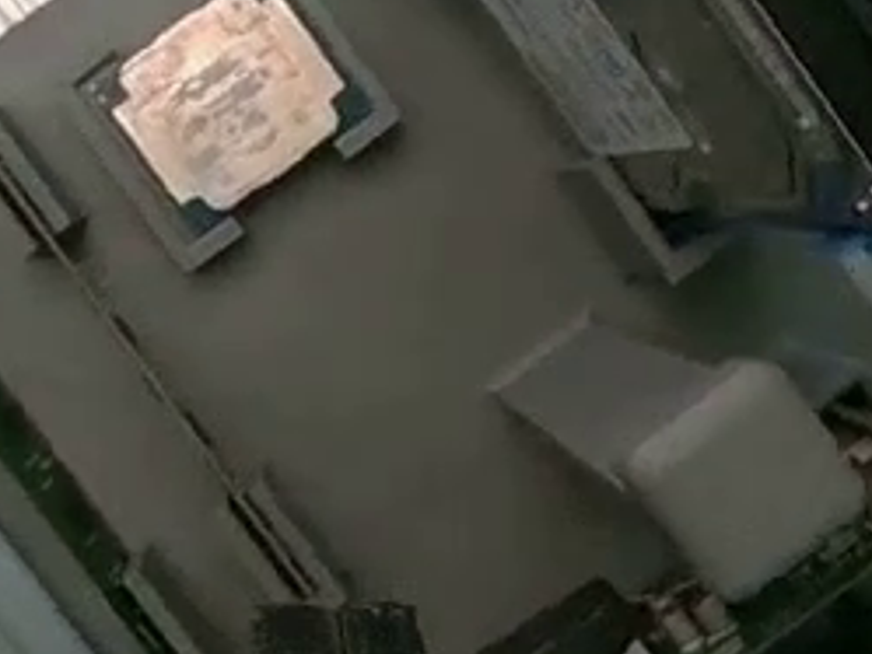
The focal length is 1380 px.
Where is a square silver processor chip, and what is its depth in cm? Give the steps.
Pixel: (232, 92)
Edges: (146, 158), (314, 38)
Size in pixels = √((314 − 146)² + (158 − 38)²) = 206 px
True size ≈ 4.9 cm
Distance = focal length × true size / size in pixels = 1380 × 4.9 / 206 = 32.8 cm
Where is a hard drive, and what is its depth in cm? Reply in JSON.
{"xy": [747, 75], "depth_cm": 20.5}
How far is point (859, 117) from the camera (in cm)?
19.8
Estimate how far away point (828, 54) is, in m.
0.198
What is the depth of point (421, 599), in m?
0.347
